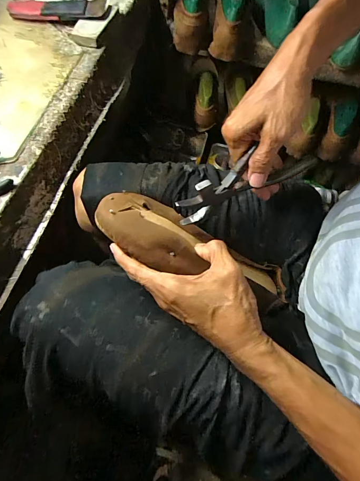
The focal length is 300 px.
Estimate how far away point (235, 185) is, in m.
0.355
